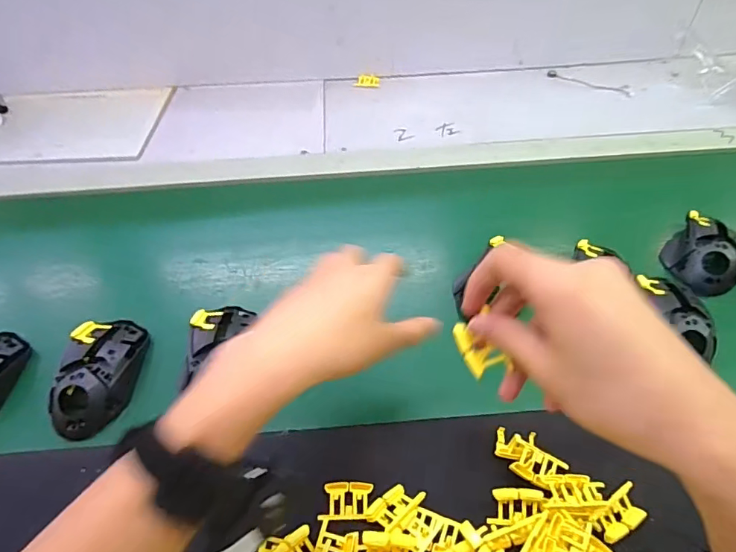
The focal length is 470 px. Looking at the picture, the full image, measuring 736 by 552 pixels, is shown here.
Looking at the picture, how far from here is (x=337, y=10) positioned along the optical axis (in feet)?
2.614

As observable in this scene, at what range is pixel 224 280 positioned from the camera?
0.535 m

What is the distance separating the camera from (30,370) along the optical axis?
0.466 meters

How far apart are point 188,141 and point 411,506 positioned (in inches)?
24.21

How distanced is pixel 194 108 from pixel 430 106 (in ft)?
1.245

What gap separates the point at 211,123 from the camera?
0.749m

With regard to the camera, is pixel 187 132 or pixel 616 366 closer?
pixel 616 366

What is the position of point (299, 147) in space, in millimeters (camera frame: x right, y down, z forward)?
(-100, -190, 713)

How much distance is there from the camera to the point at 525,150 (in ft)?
2.247

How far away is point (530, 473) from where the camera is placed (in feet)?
1.140

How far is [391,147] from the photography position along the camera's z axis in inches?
27.65

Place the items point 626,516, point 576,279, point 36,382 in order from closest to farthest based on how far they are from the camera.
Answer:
1. point 576,279
2. point 626,516
3. point 36,382

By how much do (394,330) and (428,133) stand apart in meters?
0.489

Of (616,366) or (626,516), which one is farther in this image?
(626,516)

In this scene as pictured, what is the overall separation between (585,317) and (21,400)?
49.4 centimetres

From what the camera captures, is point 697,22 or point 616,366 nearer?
point 616,366

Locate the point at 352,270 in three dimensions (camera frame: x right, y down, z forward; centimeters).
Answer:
(-1.0, -0.4, 33.3)

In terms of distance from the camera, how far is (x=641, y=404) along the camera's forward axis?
0.210 metres

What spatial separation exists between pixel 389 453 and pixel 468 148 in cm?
45.0

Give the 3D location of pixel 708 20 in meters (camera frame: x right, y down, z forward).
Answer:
(0.658, -0.491, 0.924)

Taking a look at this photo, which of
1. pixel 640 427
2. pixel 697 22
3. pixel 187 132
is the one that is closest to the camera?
pixel 640 427

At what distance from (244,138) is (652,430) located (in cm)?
66.6

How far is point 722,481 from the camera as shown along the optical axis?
19.3cm
